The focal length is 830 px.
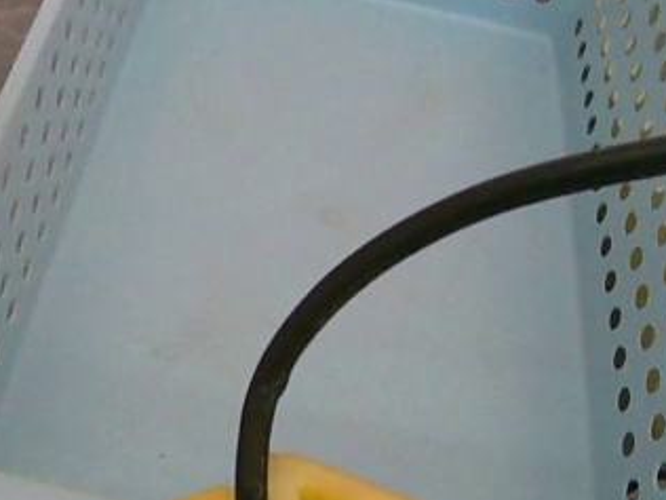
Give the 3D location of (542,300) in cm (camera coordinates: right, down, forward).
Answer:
(7.6, 1.8, 31.6)

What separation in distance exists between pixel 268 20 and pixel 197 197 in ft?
0.342

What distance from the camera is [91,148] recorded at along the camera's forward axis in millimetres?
305

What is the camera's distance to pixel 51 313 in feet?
0.876

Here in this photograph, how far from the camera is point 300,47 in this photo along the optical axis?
35.8 cm

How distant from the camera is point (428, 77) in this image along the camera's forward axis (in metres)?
0.367

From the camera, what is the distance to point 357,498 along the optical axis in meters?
0.080

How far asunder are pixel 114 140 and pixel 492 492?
0.182 meters

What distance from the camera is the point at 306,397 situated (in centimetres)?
27.4

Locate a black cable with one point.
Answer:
(426,228)

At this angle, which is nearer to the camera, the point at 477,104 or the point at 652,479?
the point at 652,479

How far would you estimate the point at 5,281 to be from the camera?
234mm

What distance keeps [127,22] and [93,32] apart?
0.175ft

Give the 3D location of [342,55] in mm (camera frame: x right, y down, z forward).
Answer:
(4, -85, 362)

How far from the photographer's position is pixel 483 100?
366 millimetres

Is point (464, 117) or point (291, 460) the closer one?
point (291, 460)

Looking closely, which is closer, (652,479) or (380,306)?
(652,479)

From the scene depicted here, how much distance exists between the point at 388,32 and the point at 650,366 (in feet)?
0.612

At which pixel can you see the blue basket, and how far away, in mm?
[5,218], 220 mm
